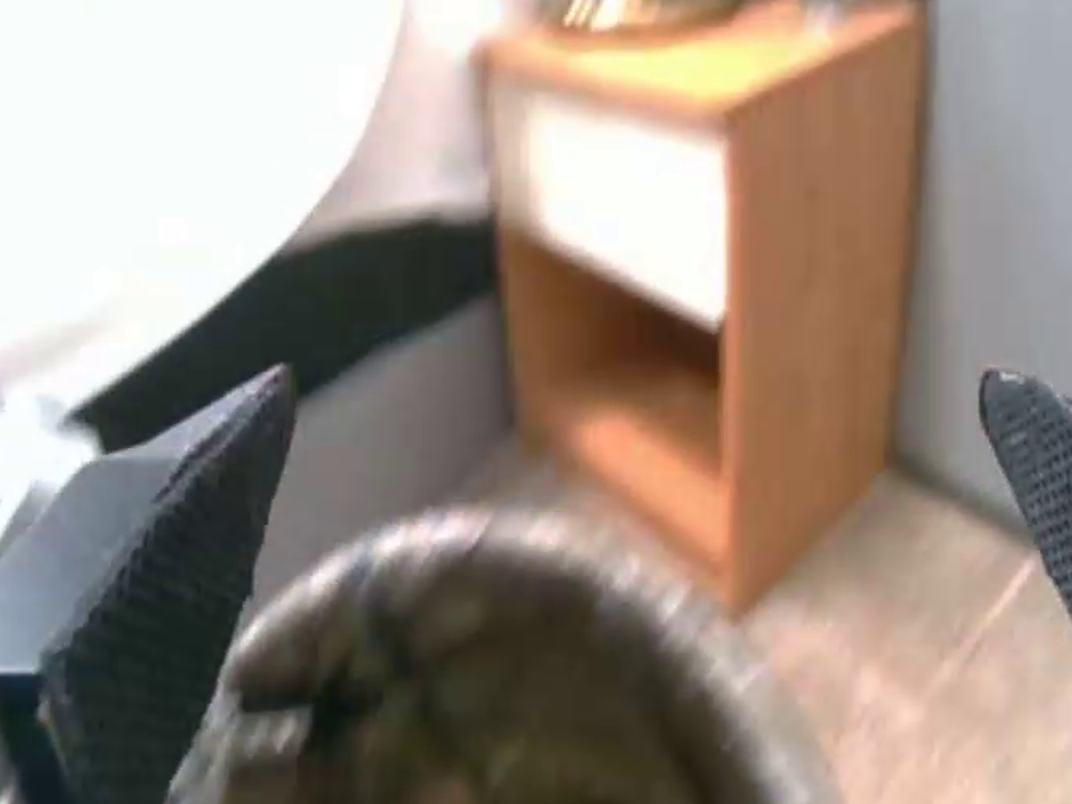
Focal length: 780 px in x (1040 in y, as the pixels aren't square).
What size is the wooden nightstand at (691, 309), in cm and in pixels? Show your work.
Actual size ≈ 46.9 cm
Opposite edges: (507, 325), (904, 292)
Apparent size = √((904 − 507)² + (325 − 292)²) = 398 px
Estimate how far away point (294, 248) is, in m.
0.800
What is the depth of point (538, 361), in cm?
103.3
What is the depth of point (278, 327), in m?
0.817
